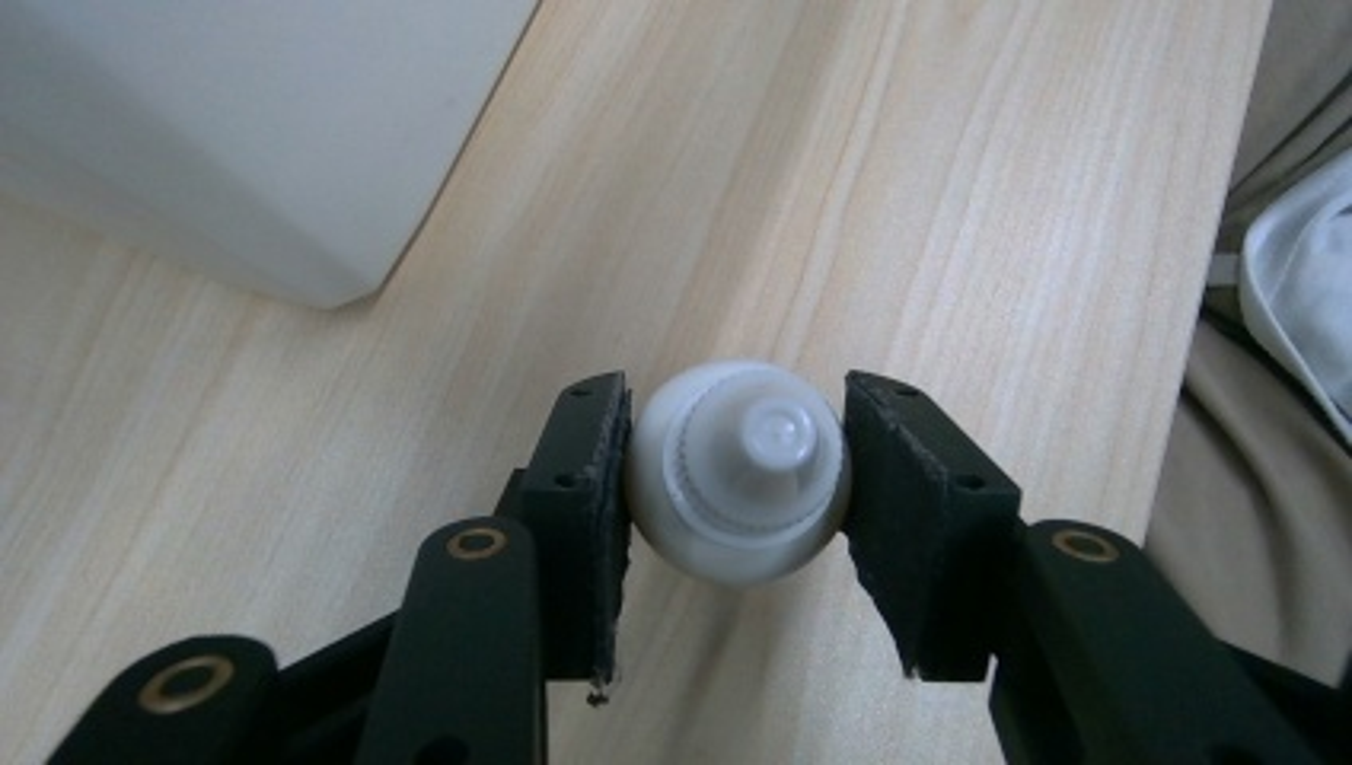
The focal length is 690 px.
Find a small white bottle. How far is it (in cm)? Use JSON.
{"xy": [738, 457], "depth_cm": 8.1}
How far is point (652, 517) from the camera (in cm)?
9.0
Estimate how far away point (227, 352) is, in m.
0.14
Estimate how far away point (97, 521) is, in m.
0.14
